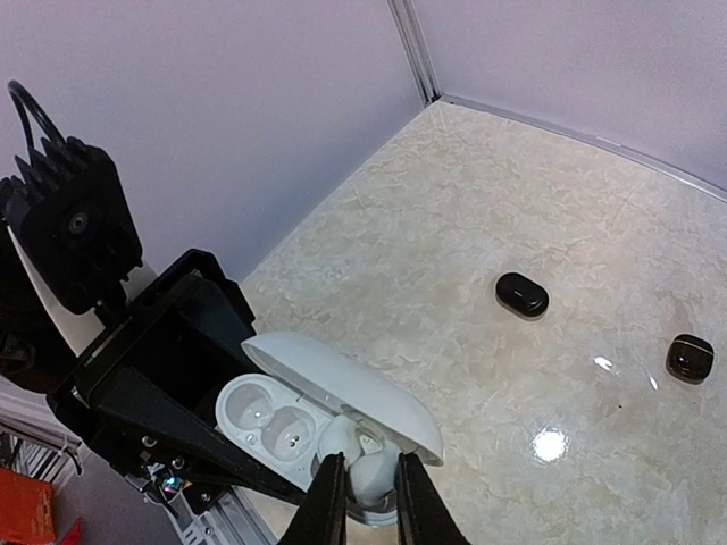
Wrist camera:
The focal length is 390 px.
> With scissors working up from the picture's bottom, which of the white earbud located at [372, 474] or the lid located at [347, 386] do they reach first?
The white earbud
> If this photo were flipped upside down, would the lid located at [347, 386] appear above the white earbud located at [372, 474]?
No
